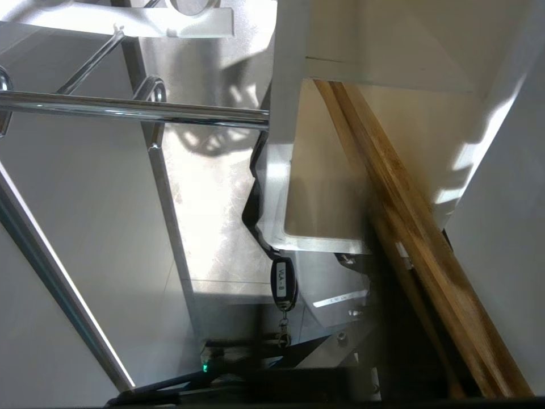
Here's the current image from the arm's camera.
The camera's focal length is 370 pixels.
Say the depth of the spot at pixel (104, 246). About 0.611 m
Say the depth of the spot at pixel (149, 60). About 0.766 m
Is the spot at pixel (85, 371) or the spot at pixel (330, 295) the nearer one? The spot at pixel (85, 371)
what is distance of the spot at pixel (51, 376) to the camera About 0.467 m
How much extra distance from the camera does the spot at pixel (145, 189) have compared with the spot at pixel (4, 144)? About 0.394 m
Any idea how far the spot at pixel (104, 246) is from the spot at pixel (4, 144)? About 0.255 m
